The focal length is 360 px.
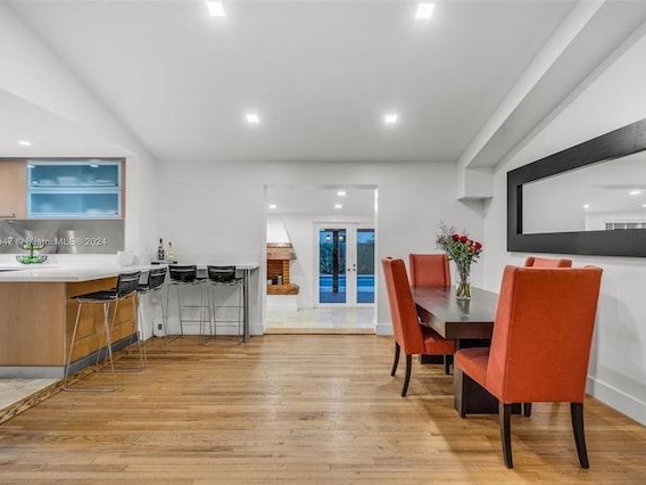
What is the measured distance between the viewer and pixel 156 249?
4.98m

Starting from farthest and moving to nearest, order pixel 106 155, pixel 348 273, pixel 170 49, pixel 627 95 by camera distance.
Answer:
pixel 348 273 > pixel 106 155 > pixel 170 49 > pixel 627 95

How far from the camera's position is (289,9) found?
2.64m

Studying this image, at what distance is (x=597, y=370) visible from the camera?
2.89 metres

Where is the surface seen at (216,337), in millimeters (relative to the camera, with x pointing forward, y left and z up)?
(4861, 1436, -1283)

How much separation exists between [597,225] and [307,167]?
3.39 meters

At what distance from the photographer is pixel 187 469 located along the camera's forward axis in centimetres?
195

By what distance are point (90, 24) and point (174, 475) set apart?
3.22 meters

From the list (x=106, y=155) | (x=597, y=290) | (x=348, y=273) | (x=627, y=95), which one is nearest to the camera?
(x=597, y=290)

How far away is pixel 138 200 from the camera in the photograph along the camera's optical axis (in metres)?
4.52

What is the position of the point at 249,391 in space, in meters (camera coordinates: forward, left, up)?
(3.01, 0.61, -1.24)

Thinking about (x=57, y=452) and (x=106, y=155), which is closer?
(x=57, y=452)

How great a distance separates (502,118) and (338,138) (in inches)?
70.5

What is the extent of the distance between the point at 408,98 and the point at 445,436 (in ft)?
9.74

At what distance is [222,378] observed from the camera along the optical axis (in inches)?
130

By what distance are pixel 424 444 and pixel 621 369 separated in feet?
5.50

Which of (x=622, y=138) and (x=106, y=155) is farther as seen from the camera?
(x=106, y=155)

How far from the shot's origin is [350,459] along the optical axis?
2.04m

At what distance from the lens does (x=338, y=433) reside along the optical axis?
7.60 feet

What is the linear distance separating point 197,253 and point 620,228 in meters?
4.65

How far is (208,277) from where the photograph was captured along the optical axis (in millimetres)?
4510

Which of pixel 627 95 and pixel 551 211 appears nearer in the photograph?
pixel 627 95

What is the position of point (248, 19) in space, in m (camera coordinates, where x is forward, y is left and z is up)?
(2.73, 0.57, 1.69)
